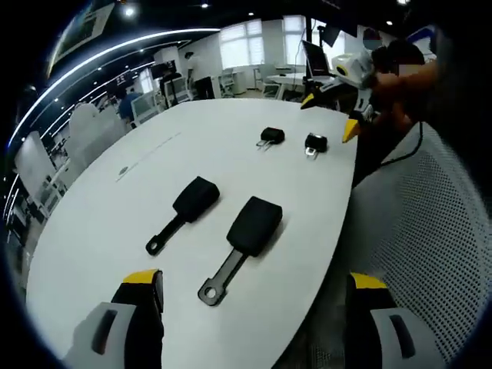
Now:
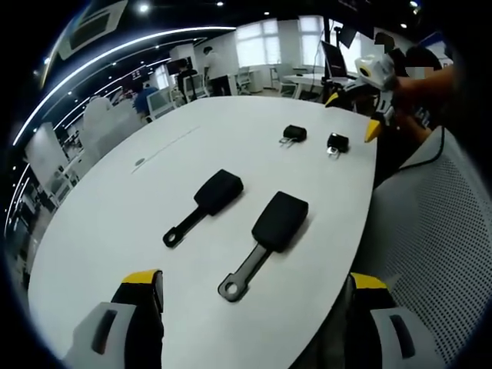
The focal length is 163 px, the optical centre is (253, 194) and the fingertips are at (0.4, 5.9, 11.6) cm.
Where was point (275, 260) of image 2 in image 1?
[251, 265]
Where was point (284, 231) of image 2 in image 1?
[258, 235]
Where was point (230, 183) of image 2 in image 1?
[206, 190]
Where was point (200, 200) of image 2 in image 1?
[178, 208]
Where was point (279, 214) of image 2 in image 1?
[253, 219]
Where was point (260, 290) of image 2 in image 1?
[238, 294]
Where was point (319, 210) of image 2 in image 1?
[294, 212]
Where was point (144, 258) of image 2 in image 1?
[129, 265]
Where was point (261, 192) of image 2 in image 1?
[237, 197]
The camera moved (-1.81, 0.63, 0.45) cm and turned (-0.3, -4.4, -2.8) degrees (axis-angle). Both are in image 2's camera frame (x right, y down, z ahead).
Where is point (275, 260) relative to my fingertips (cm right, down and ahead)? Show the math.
In image 1: (251, 265)
Lens distortion: too large to triangulate
Estimated depth ≈ 18.1 cm
Right of the camera ≈ 2.7 cm
Down from the camera ≈ 7.8 cm
From the fingertips = (right, down, depth) - fingertips = (2.7, 7.8, 18.1) - (0.4, 5.9, 11.6) = (2.3, 1.9, 6.5) cm
Would closing now pinch that exact spot? no
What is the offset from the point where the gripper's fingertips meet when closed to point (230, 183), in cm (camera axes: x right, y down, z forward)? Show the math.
In image 1: (206, 190)
Lens distortion: too large to triangulate
Estimated depth ≈ 24.5 cm
Right of the camera ≈ -3.5 cm
Down from the camera ≈ -1.8 cm
From the fingertips = (right, down, depth) - fingertips = (-3.5, -1.8, 24.5) - (0.4, 5.9, 11.6) = (-3.9, -7.7, 12.9) cm
Would closing now pinch that exact spot? no
